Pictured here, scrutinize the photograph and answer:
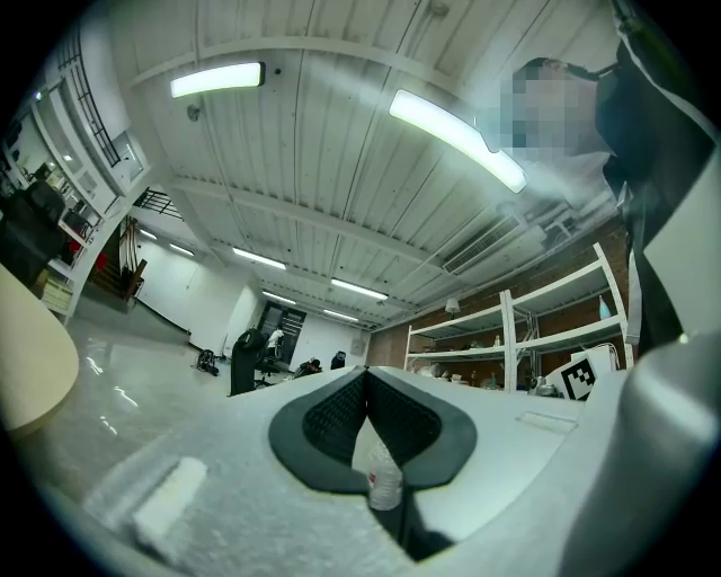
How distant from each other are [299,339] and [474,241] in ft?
16.804

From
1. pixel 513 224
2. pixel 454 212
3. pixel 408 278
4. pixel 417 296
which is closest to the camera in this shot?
pixel 513 224

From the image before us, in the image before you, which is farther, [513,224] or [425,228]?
[425,228]

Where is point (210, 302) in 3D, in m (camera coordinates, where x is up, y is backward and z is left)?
(-0.497, -3.786, 4.252)

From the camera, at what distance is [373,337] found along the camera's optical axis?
625.1 centimetres

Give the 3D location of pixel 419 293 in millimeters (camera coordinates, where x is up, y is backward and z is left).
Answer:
(-204, -3836, -1306)

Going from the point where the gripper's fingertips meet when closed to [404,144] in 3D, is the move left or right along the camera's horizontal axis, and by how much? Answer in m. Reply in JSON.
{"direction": "right", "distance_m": 0.373}

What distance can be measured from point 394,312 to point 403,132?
470.2cm

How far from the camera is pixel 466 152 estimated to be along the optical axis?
922 mm

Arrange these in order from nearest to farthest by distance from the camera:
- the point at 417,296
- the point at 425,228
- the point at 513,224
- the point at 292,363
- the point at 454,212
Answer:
the point at 513,224, the point at 454,212, the point at 425,228, the point at 417,296, the point at 292,363

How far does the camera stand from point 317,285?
468.6 cm

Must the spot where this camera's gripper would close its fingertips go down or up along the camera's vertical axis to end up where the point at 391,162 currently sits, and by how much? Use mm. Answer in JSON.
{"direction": "up", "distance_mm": 1267}

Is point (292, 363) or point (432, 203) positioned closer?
point (432, 203)

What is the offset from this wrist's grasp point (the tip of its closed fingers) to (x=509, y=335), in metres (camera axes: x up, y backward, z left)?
(-0.416, -1.151, -1.349)

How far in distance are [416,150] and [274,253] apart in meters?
3.411

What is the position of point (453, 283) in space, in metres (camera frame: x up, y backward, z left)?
(0.026, -3.131, -1.775)

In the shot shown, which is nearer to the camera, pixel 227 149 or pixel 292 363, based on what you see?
pixel 227 149

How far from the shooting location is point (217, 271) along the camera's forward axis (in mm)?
4074

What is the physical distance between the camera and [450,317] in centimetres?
320.4

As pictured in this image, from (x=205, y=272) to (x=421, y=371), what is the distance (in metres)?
6.012

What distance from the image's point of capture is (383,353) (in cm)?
530.9

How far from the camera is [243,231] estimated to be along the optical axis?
299.1cm

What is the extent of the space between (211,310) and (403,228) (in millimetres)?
5181

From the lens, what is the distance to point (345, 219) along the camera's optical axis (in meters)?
2.291

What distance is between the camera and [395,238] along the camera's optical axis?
2437 millimetres

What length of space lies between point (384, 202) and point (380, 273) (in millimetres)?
1667

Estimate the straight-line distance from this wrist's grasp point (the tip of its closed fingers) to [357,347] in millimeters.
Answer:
5751
